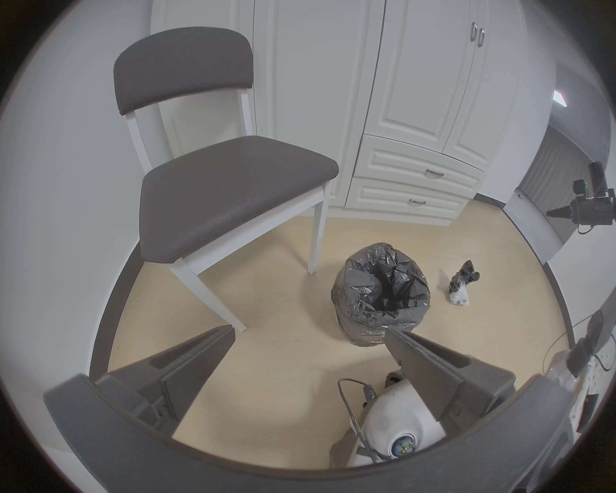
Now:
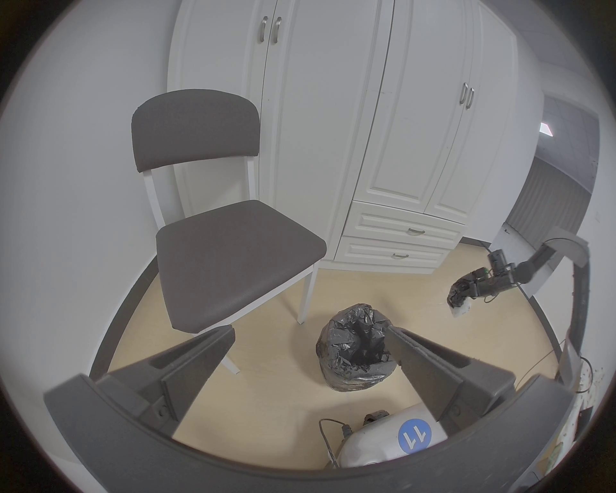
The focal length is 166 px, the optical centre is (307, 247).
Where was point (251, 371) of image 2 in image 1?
[259, 328]
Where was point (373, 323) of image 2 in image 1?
[396, 264]
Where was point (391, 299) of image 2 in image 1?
[409, 249]
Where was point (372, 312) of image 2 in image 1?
[394, 252]
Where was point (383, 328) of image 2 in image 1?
[407, 271]
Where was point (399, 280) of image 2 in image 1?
[415, 230]
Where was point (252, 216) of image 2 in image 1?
[249, 146]
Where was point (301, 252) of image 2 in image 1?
[307, 168]
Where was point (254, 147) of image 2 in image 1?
[247, 76]
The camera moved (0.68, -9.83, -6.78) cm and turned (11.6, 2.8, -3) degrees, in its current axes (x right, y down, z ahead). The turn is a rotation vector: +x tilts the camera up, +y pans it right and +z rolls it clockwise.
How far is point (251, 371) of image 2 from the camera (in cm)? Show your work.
In image 1: (259, 328)
Lens distortion: too large to triangulate
Estimated depth ≈ 50.2 cm
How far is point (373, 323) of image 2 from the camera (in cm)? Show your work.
In image 1: (396, 264)
Lens distortion: too large to triangulate
Estimated depth ≈ 48.6 cm
